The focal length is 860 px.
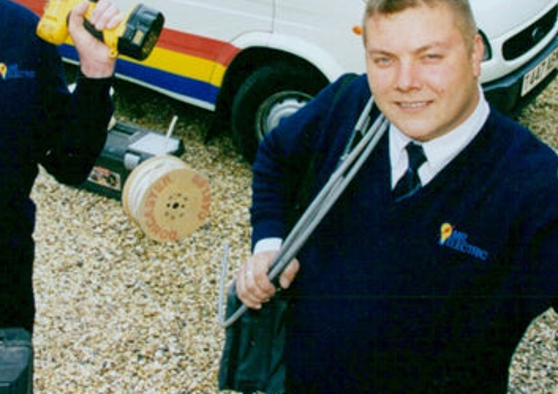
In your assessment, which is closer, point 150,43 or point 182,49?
point 150,43

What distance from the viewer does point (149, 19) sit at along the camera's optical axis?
232cm

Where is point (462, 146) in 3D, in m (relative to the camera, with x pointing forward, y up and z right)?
(1.92, 0.11, 0.41)

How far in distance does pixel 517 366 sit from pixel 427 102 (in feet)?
7.70

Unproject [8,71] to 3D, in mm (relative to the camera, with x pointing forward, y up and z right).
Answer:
(2304, 340, -735)

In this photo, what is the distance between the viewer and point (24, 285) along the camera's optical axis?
2621 millimetres

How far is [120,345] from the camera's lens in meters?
3.99

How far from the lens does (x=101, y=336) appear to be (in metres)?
4.05

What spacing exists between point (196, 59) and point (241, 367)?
3.04 meters

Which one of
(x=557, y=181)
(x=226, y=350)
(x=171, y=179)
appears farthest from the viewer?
(x=171, y=179)

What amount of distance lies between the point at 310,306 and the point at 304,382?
0.20 meters

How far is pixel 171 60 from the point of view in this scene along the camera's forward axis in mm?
5140

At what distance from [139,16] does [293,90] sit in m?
2.51

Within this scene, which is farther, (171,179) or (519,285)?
(171,179)

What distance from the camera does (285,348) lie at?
226 cm

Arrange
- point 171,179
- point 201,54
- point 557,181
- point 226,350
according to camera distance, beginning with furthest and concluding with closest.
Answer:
point 201,54 > point 171,179 > point 226,350 > point 557,181

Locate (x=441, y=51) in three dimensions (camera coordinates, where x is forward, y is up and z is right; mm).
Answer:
(1907, 326, 365)

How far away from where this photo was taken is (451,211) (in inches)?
75.0

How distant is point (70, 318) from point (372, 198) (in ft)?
8.38

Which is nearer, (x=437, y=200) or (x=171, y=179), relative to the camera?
(x=437, y=200)

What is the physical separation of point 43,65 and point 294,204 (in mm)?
825

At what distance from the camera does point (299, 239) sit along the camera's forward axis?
206 cm

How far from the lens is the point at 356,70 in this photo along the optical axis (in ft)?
14.4
